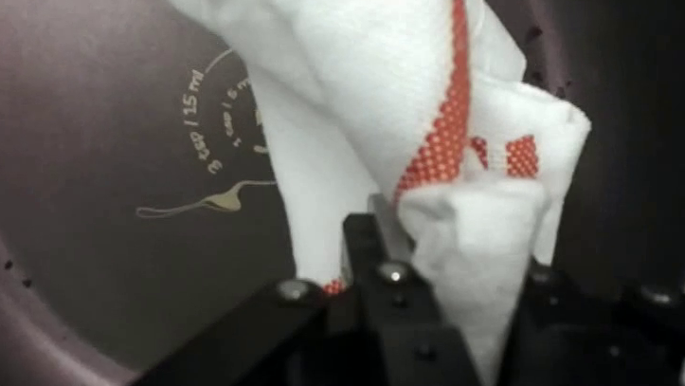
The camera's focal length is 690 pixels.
The depth of the point at (366, 122) is 147mm.
Of the point at (377, 128) and the point at (682, 37), the one with the larger depth is the point at (682, 37).
Measured from the camera, the farther of the point at (191, 46) and the point at (209, 366) is the point at (191, 46).
In this image, the depth of the point at (237, 105) is roughly 269mm.
The point at (64, 327) has a depth from the camera of 273mm.
